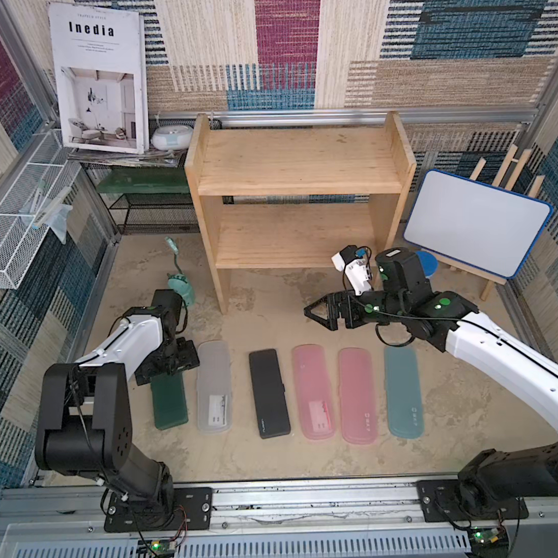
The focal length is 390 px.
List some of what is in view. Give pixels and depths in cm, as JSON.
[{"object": "clear white pencil case", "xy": [214, 389], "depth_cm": 89.4}, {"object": "plain pink pencil case", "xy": [356, 383], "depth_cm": 91.0}, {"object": "black pencil case", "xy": [271, 403], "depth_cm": 86.4}, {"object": "black wire rack green top", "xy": [138, 198], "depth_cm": 116.5}, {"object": "blue framed whiteboard", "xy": [447, 205], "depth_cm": 96.9}, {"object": "white wire mesh basket", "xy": [0, 258], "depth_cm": 71.5}]
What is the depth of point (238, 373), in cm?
92.7
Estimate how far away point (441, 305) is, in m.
0.579
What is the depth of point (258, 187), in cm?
70.5
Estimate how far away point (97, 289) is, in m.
1.162
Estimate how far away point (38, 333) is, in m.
0.894
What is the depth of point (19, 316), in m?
0.834
